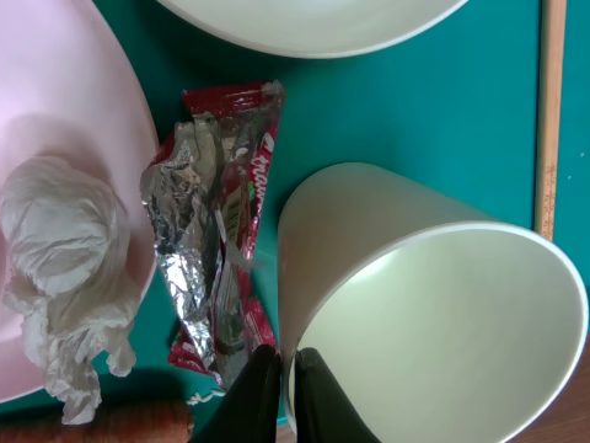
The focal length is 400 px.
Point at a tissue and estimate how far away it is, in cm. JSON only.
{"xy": [73, 293], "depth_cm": 13.0}
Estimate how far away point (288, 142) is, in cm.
15.5
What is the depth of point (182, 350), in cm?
17.7
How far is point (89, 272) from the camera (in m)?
0.131
